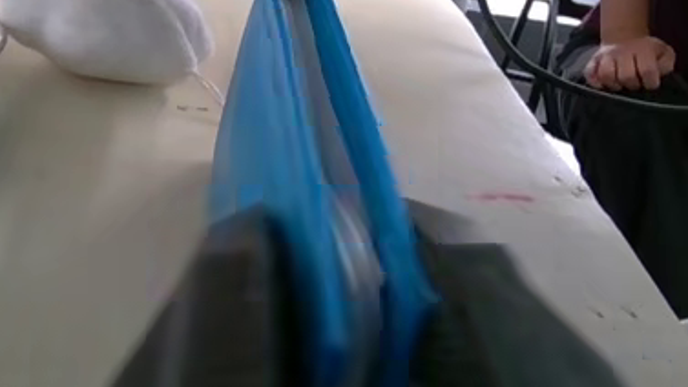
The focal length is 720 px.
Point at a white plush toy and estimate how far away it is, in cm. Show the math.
Position in the image: (106, 26)
Opposite edges: (1, 4), (212, 39)
Size in the image = √((212 − 1)² + (39 − 4)²) = 214 px
Physical size ≈ 8.4 cm
Depth = focal length × physical size ÷ size in the image = 720 × 8.4 ÷ 214 = 28.3 cm
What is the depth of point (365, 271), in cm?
7.8
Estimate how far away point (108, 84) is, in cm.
29.2
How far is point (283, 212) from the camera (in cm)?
8.7
